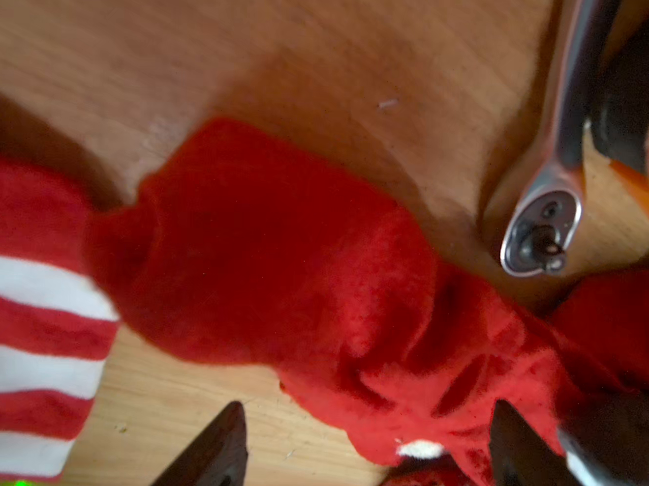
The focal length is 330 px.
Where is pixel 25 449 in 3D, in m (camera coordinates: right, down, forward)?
(-0.093, 0.061, 0.121)

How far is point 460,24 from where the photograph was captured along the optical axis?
76 mm

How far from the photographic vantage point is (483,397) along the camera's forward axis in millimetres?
104

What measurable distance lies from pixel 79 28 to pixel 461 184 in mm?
101

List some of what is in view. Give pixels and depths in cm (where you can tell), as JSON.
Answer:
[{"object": "red sock", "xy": [271, 260]}, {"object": "metal ratchet", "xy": [546, 220], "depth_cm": 8.9}]

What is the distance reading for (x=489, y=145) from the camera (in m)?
0.09

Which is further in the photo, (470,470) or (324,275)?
(470,470)

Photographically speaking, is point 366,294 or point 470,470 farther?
point 470,470

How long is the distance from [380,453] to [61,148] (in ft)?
0.55

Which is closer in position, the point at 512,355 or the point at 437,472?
the point at 512,355

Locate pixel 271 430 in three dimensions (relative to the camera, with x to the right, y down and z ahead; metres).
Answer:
(-0.023, 0.081, 0.162)

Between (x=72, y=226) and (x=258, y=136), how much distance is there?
52mm

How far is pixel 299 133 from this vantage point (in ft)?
0.29

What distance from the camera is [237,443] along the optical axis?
9.8 centimetres

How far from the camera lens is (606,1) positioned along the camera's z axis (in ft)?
0.22

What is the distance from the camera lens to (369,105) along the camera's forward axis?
0.09 meters

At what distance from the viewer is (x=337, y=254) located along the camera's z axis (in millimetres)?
83

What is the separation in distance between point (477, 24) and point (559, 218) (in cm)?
5.6
